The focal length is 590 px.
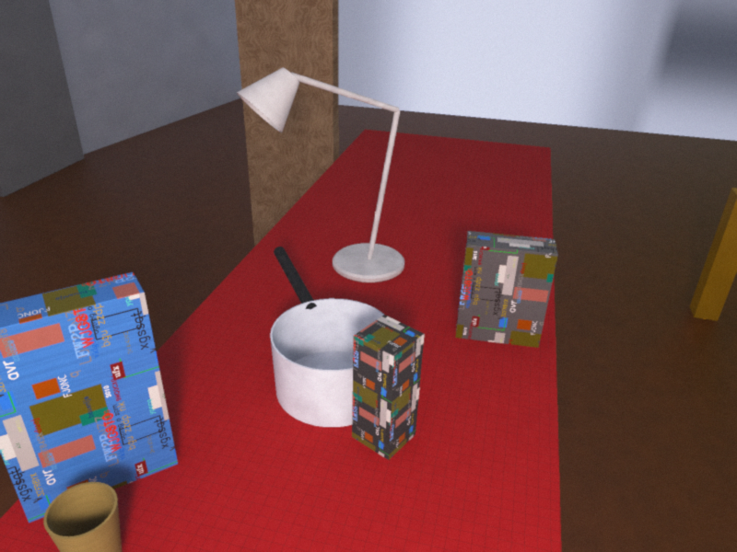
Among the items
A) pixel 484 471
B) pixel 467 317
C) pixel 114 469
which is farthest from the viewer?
pixel 467 317

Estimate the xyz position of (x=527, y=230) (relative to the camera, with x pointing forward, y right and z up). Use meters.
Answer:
(1.574, 0.423, 0.121)

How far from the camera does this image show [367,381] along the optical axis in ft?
2.745

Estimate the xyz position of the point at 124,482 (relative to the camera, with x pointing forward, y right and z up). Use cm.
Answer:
(82.4, -33.9, -28.8)

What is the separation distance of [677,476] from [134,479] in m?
1.578

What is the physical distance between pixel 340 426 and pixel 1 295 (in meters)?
2.190

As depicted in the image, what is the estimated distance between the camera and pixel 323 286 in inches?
51.19

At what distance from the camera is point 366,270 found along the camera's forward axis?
1.328 m

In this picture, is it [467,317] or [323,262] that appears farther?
[323,262]

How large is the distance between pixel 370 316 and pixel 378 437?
23.2 centimetres

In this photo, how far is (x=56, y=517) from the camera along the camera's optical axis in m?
0.687

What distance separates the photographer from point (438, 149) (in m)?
2.147

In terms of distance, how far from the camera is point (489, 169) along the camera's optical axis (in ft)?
6.478

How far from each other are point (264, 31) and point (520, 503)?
2087 millimetres

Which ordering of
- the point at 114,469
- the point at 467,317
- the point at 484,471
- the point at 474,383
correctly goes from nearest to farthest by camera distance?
the point at 114,469, the point at 484,471, the point at 474,383, the point at 467,317

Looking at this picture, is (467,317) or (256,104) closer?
(256,104)

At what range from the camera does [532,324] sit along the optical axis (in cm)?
110.2

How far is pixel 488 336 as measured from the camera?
1.131 m

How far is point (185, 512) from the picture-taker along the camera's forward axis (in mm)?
789

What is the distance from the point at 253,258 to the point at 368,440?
25.44 inches

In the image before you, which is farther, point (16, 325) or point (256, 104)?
point (256, 104)

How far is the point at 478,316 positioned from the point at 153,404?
598mm

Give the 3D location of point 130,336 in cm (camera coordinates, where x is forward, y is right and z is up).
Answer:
(72.8, -29.3, -7.4)
